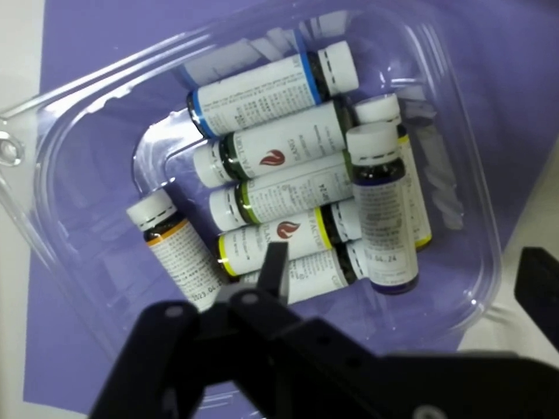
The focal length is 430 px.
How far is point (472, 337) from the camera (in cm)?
26.5
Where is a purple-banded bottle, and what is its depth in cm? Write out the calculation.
Position in the image: (385, 222)
Edges: (373, 122), (396, 292)
Size in the image = sqrt((396 - 373)^2 + (292 - 122)^2) = 172 px
Actual size: about 8.0 cm
Depth = focal length * actual size / size in the image = 430 * 8.0 / 172 = 20.0 cm
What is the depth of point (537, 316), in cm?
14.6
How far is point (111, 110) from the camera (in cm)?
22.0
